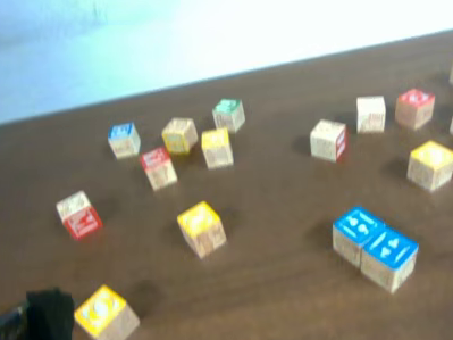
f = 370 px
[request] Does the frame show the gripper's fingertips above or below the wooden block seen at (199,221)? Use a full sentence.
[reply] The gripper's fingertips appear below the wooden block seen at (199,221) in the frame.
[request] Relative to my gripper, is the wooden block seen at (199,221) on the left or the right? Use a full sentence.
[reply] To bring the tool in line with the wooden block seen at (199,221), nudge it left.
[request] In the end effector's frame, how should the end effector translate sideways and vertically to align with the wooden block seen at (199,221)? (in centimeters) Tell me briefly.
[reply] Go 4.9 cm left and 10.9 cm down.
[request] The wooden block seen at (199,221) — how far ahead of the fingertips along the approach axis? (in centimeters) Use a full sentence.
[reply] Along the tool axis, the wooden block seen at (199,221) sits beyond the tool tip by 20.7 cm.
